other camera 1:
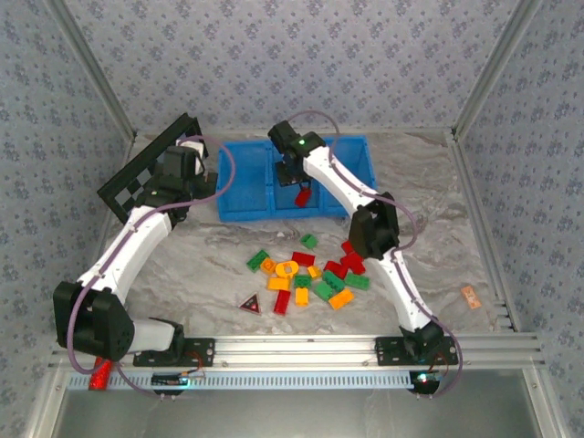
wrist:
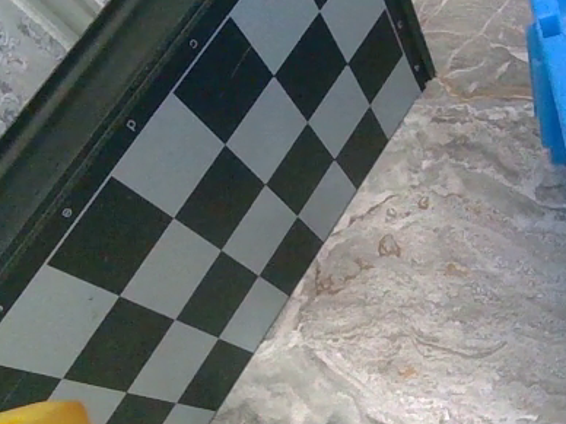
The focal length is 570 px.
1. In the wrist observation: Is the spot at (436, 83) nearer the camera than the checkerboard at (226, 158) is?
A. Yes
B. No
B
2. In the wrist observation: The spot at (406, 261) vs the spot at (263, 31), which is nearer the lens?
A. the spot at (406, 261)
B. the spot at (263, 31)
B
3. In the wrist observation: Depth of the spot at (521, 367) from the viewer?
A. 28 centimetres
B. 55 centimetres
A
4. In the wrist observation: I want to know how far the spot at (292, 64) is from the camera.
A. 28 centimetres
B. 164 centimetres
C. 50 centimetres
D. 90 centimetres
A
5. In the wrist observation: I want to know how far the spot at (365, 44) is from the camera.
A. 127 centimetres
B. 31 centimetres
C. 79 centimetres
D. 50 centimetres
B
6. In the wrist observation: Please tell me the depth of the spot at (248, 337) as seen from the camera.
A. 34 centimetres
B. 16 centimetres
A
